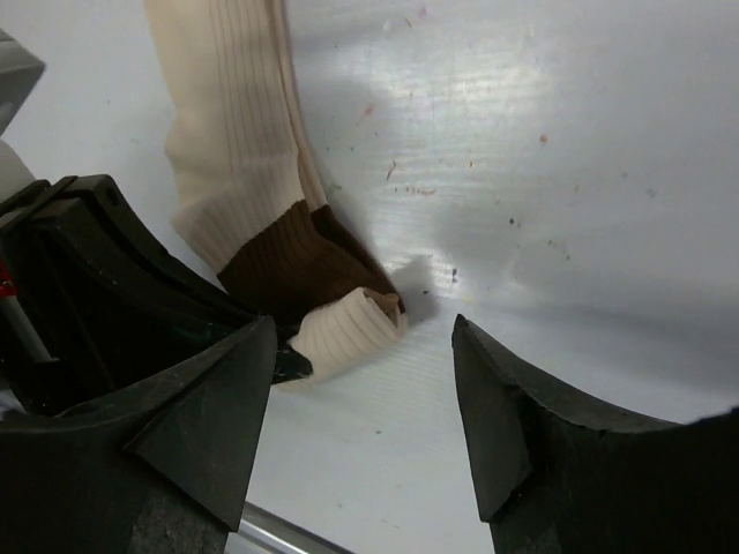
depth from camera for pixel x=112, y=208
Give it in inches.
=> Around 7.1 inches.
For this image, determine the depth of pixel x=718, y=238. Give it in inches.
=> Close to 5.6 inches.
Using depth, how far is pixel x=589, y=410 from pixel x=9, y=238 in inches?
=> About 6.6 inches, straight-line.
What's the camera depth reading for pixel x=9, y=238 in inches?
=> 5.5 inches, roughly.
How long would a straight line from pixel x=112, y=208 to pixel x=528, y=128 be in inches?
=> Somewhere around 6.4 inches.
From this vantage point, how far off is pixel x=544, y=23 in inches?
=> Somewhere near 6.0 inches.
